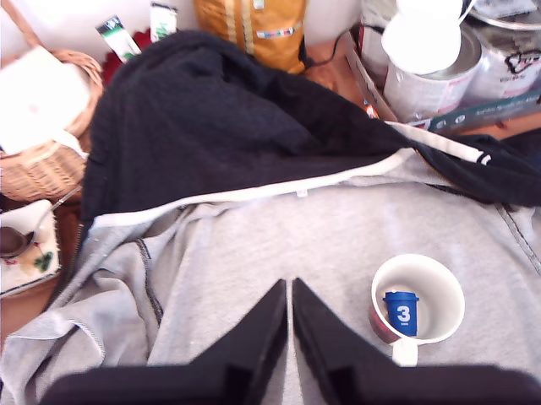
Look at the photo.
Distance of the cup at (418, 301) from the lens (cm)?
About 40.0 cm
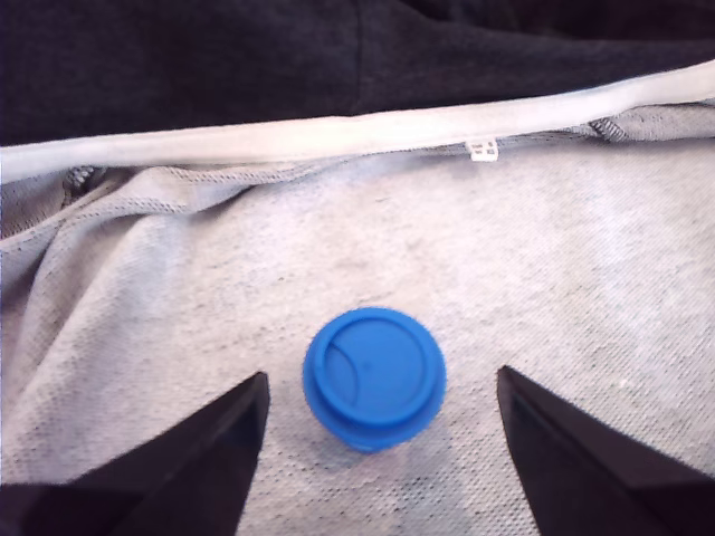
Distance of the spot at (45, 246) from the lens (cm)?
About 17.2 cm
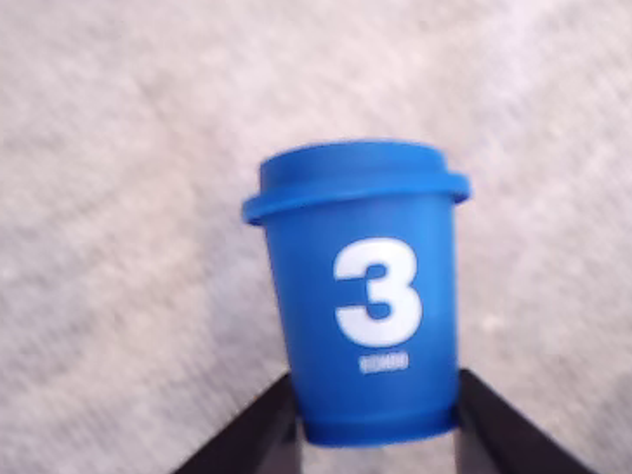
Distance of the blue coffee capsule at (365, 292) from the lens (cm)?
About 11.0 cm
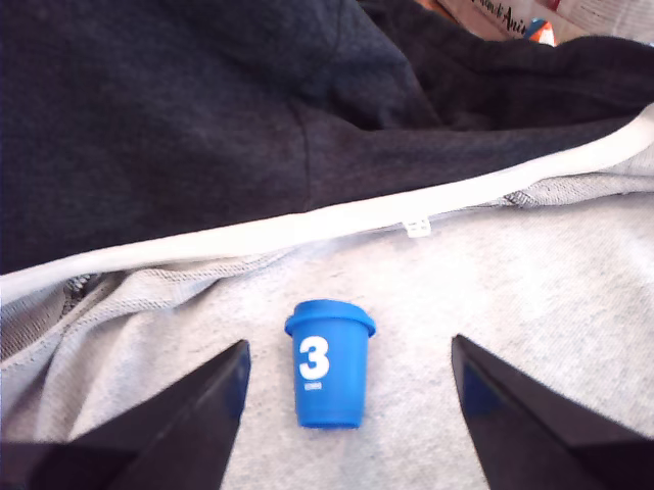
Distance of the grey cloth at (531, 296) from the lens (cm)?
About 21.9 cm
